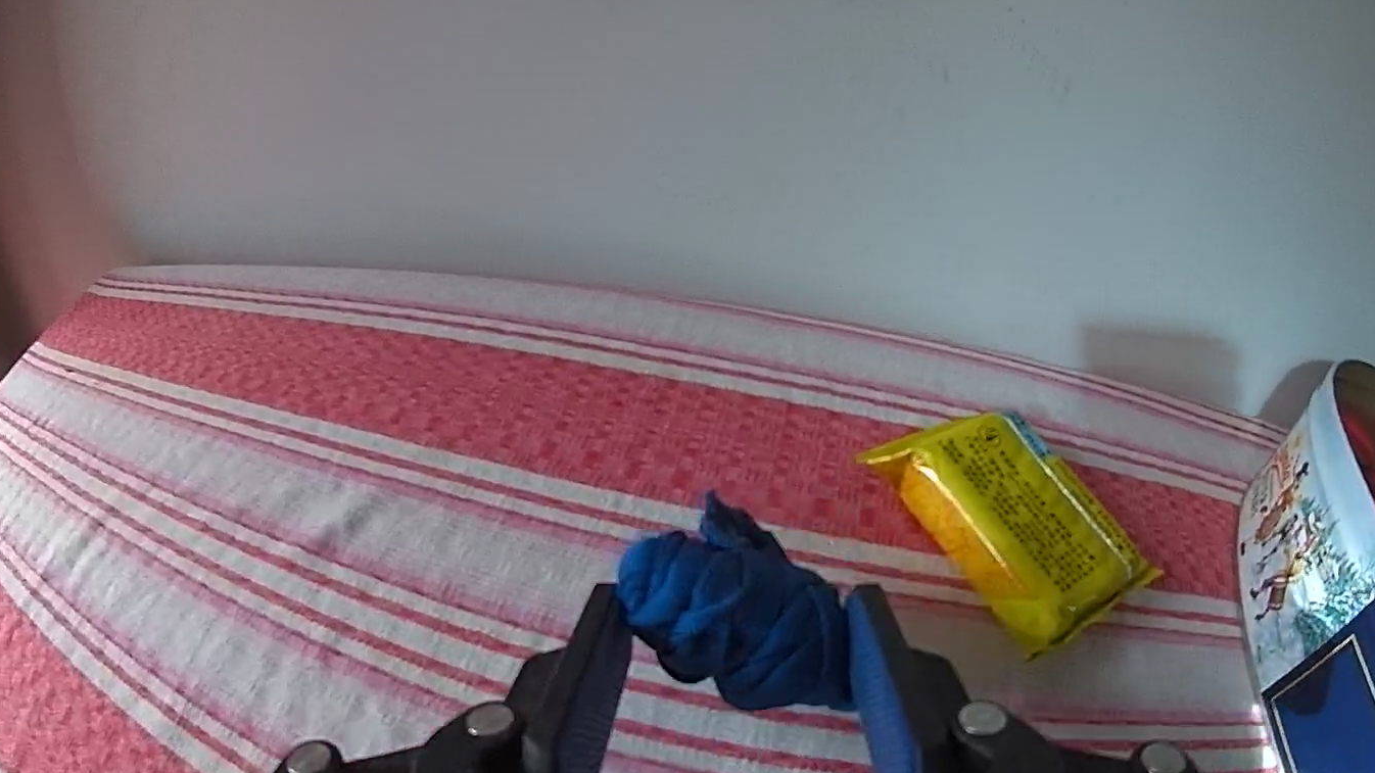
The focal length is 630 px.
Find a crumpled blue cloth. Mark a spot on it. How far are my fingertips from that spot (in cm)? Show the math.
Where the fingertips would meet: at (737, 608), depth ≈ 13.1 cm
Crumpled blue cloth: at (754, 650), depth ≈ 11.0 cm
Ahead = object depth - fingertip depth = 11.0 - 13.1 = -2.1 cm
Right of the fingertips ≈ 0.3 cm
Down from the fingertips ≈ 0.2 cm
Distance = √(ahead² + right² + down²) = √((-2.1)² + 0.3² + 0.2²) = 2.1 cm
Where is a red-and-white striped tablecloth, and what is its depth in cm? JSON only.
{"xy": [293, 482], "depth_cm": 16.8}
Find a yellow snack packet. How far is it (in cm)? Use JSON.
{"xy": [1020, 528], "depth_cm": 15.7}
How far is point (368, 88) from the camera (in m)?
0.201
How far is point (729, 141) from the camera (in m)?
0.212
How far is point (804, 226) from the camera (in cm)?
23.3
